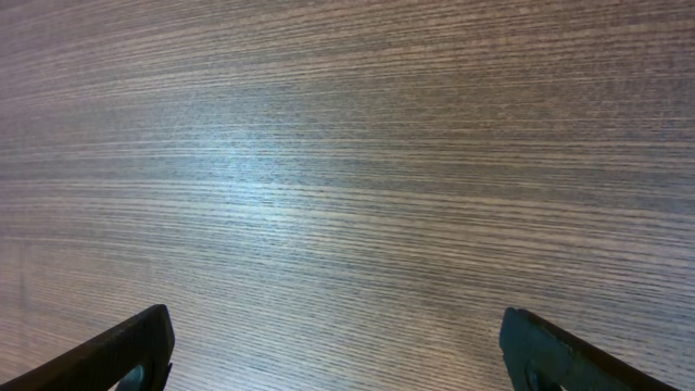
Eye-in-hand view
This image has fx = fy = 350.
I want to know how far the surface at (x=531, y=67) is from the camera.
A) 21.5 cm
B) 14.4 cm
B

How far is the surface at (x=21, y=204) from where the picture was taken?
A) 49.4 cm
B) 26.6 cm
B

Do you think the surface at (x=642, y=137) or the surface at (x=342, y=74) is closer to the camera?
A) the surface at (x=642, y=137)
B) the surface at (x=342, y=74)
A

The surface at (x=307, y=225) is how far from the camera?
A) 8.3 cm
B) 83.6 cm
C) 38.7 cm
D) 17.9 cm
D

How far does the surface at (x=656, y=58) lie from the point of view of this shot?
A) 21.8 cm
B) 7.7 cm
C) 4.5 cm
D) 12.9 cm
D

